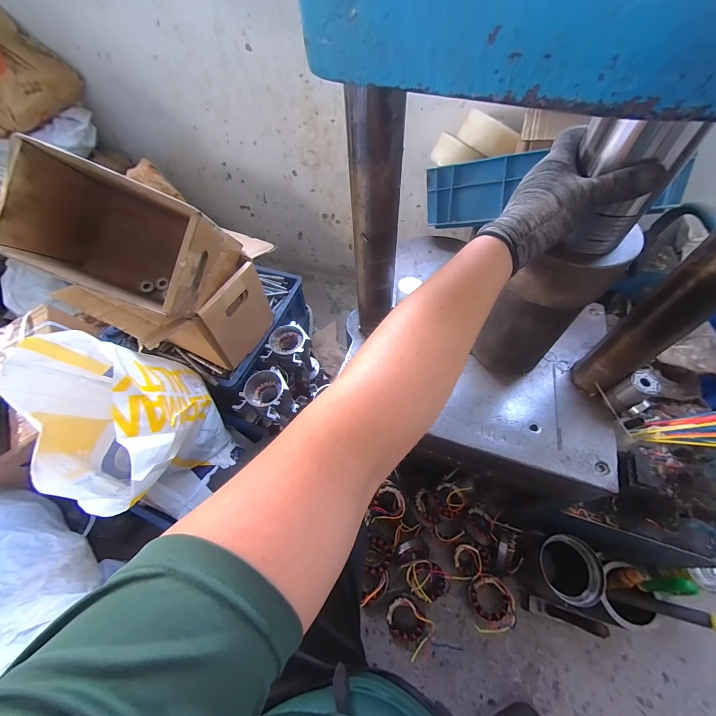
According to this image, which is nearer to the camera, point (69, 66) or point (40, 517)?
point (40, 517)

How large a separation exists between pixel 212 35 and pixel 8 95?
0.63 metres

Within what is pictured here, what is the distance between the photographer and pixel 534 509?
623 mm

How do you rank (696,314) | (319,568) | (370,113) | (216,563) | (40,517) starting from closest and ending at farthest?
(216,563), (319,568), (370,113), (696,314), (40,517)

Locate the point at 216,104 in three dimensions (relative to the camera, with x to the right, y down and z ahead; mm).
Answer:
(-432, -777, 944)

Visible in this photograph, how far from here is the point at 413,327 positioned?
23.7cm

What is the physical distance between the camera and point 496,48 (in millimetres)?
208

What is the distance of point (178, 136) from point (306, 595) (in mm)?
1419

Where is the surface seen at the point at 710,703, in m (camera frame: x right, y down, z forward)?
(0.716, 0.703, 0.627)

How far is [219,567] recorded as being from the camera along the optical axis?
0.16 metres

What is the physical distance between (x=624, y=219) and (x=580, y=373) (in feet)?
0.93

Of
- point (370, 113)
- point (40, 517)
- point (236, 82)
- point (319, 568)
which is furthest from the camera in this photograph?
point (236, 82)

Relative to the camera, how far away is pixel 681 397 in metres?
0.60

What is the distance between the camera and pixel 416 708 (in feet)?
1.21

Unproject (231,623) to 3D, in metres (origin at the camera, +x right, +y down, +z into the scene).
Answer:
(-0.062, 0.130, 0.151)

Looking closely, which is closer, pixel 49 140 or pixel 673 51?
pixel 673 51

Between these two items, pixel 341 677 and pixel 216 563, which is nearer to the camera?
pixel 216 563

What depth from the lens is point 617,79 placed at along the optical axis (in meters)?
0.19

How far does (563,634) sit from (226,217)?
1.72 metres

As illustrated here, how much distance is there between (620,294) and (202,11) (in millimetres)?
1255

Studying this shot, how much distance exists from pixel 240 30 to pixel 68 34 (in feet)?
2.04

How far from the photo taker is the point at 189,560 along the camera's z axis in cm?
16.1

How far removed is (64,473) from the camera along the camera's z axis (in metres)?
0.46
